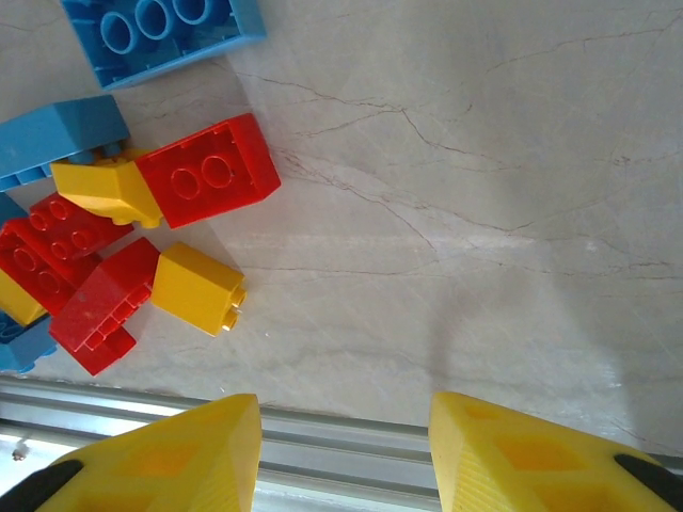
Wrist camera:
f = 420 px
the smaller blue brick seen at (22,346) ahead of fingertips along the tool axis (centimetres) = 12.5
fingertip-to-yellow brick seen at (197,288) distance (centimetres) = 12.7
viewer distance to the blue lego seen at (133,40) (centimetres) = 14.5
